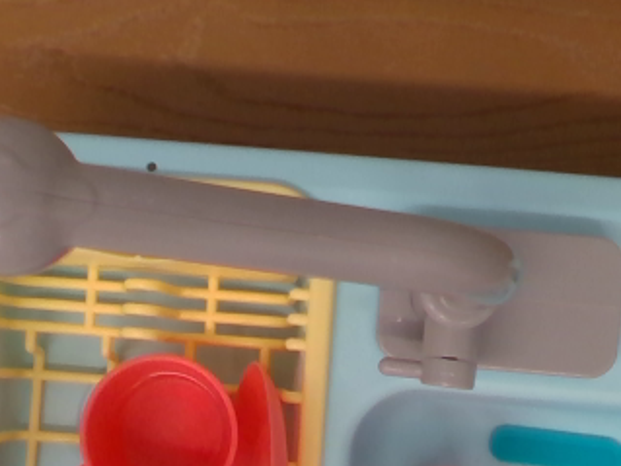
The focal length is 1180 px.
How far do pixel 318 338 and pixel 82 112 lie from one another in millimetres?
188

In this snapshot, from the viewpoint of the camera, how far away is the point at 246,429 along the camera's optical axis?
17.18 inches

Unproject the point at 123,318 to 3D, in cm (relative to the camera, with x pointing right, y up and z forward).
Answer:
(-7.4, -3.4, 46.5)

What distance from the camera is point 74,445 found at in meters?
0.479

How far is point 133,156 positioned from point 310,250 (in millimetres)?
189

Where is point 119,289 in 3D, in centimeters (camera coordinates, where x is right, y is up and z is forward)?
(-7.4, -2.2, 45.6)

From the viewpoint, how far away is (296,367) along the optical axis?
0.448 metres

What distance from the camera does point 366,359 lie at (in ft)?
1.384

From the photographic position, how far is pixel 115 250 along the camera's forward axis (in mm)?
251

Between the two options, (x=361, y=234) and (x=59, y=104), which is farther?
(x=59, y=104)

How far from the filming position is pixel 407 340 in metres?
0.406

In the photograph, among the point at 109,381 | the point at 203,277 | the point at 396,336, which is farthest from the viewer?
the point at 203,277

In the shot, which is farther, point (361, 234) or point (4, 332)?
point (4, 332)

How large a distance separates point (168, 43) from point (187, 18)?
0.014 m

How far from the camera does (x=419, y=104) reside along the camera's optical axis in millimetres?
541

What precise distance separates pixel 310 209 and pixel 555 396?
0.638 ft

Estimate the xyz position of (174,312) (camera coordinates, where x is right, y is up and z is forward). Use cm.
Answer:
(-5.2, -3.1, 45.4)

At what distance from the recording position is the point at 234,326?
465mm

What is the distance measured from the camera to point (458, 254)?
280 millimetres

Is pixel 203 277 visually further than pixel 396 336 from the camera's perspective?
Yes

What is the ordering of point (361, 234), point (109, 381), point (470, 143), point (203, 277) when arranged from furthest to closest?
point (470, 143) → point (203, 277) → point (109, 381) → point (361, 234)

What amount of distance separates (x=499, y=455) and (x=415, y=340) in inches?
3.88

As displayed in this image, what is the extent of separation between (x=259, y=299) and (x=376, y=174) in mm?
67
